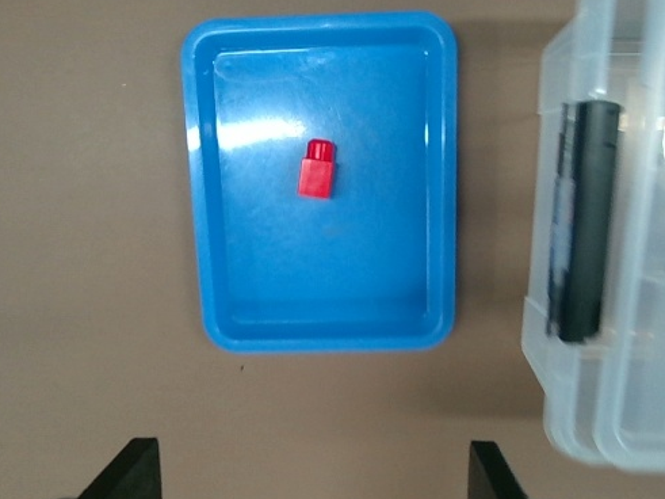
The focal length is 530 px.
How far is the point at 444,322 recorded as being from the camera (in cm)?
54.5

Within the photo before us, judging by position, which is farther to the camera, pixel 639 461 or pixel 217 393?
pixel 217 393

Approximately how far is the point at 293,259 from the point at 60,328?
0.278 meters

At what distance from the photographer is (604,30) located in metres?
0.360

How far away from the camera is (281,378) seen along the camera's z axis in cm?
59.3

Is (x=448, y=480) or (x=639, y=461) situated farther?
(x=448, y=480)

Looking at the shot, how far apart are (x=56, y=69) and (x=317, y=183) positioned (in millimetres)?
293

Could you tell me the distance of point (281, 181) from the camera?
556 millimetres

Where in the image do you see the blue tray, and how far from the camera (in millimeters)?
[316, 335], 566 millimeters

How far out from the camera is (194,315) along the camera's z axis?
1.921 feet

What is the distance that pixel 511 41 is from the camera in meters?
0.522

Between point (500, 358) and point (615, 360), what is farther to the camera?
point (500, 358)

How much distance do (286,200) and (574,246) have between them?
29.2cm

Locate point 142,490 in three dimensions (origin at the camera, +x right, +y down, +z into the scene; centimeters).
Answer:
(-5.1, 6.4, 13.8)

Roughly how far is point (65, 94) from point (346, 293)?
1.172 feet

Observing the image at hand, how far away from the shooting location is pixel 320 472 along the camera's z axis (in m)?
0.610

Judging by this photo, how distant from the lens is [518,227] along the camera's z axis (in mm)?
552

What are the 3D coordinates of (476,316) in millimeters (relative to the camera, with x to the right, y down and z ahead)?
(158, 74, 570)
